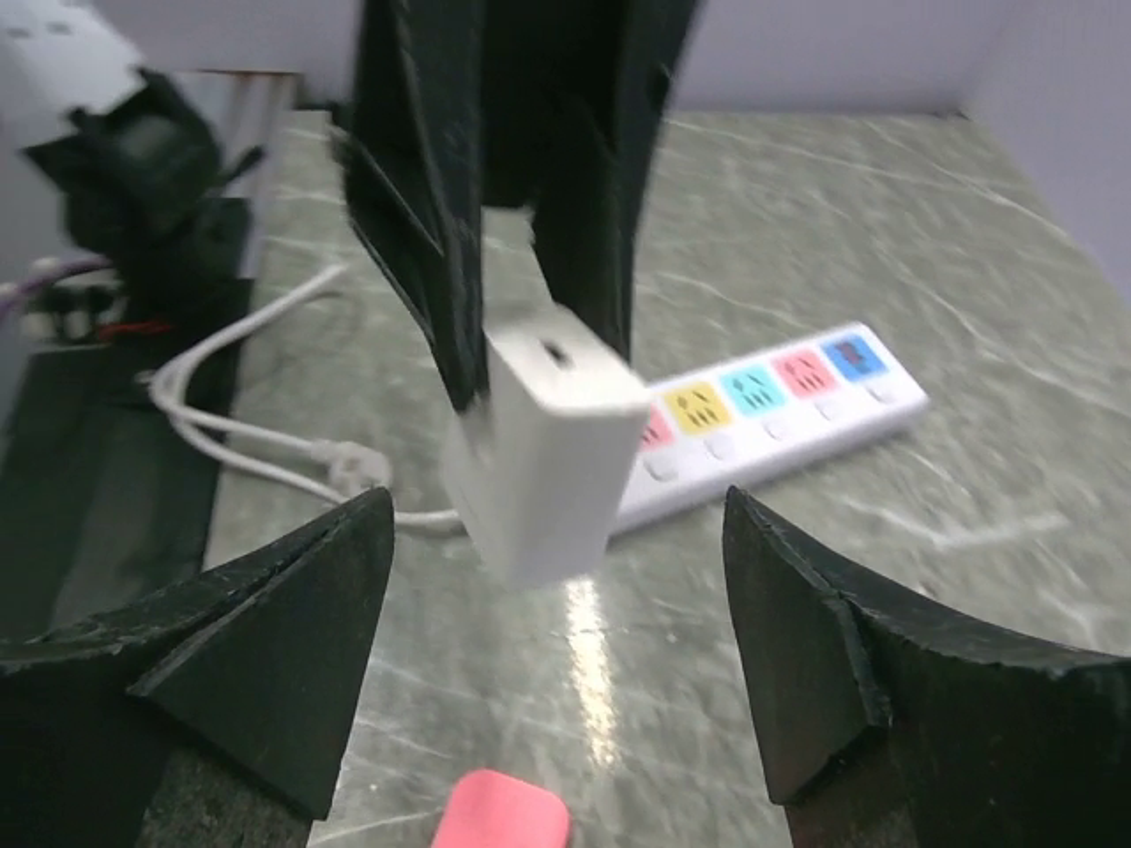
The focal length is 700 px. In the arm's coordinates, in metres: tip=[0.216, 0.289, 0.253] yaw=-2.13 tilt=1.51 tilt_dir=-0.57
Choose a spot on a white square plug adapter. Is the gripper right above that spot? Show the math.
White square plug adapter: at (536, 463)
Spot straight below the gripper: (545, 575)
Gap right in the image ~ -0.004 m
Gap up in the image ~ 0.013 m
Image right, in the arm's axes = (cos(yaw), sin(yaw)) = (cos(-2.13), sin(-2.13)) = (-0.531, -0.848)
Image up, in the arm's axes = (-sin(yaw), cos(yaw)) = (0.848, -0.531)
Move = gap right * image right + gap up * image up = -0.004 * (-0.531, -0.848) + 0.013 * (0.848, -0.531) = (0.013, -0.004) m
Target = tip + move = (0.216, 0.289) + (0.013, -0.004) = (0.229, 0.285) m
Length of the move = sqrt(0.013**2 + (-0.004)**2) = 0.014 m
Lined up (within 0.02 m)? 0.014 < 0.02, so yes
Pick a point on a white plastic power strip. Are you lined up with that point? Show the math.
White plastic power strip: at (739, 423)
Spot straight below the gripper: (545, 575)
Gap right in the image ~ 0.124 m
Gap up in the image ~ 0.185 m
Image right, in the arm's axes = (cos(yaw), sin(yaw)) = (cos(-2.13), sin(-2.13)) = (-0.531, -0.848)
Image up, in the arm's axes = (-sin(yaw), cos(yaw)) = (0.848, -0.531)
Move = gap right * image right + gap up * image up = 0.124 * (-0.531, -0.848) + 0.185 * (0.848, -0.531) = (0.091, -0.203) m
Target = tip + move = (0.216, 0.289) + (0.091, -0.203) = (0.307, 0.086) m
Length of the move = sqrt(0.091**2 + (-0.203)**2) = 0.222 m
Lined up (within 0.02 m)? 0.222 >= 0.02, so no
